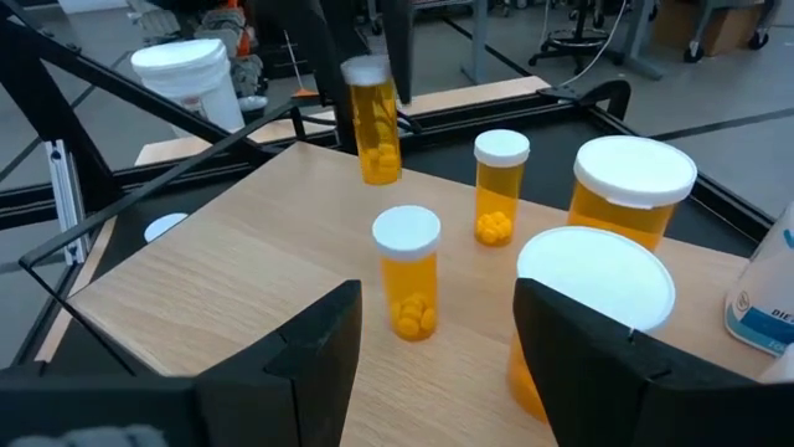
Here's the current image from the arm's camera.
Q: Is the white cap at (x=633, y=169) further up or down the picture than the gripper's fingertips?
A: up
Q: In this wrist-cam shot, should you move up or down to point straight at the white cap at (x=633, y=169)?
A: up
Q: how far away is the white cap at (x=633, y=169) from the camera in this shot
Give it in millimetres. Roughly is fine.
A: 162
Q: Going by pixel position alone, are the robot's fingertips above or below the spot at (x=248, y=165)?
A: below
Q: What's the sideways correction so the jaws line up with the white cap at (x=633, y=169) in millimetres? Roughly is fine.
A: right: 85
